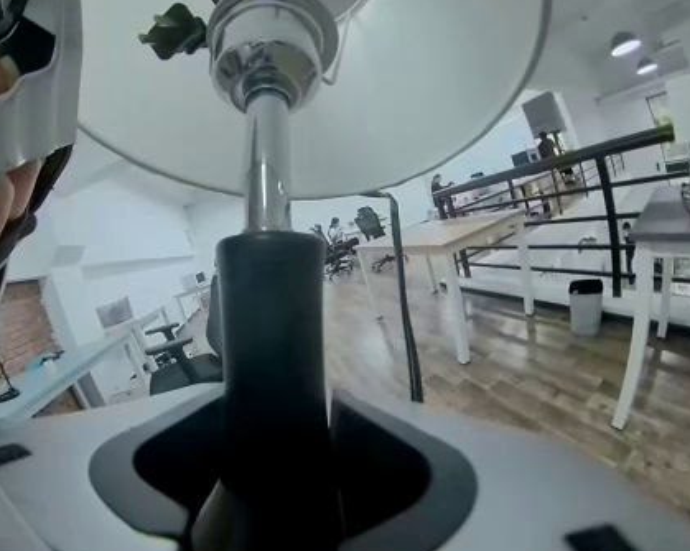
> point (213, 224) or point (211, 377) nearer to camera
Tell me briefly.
It's point (211, 377).
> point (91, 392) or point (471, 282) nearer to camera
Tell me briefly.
It's point (91, 392).
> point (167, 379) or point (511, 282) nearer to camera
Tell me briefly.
It's point (167, 379).
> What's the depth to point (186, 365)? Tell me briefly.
1.02 meters.
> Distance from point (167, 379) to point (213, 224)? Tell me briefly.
Roughly 4.71 meters in a straight line.
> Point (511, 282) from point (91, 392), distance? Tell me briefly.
It comes to 3.74 meters.
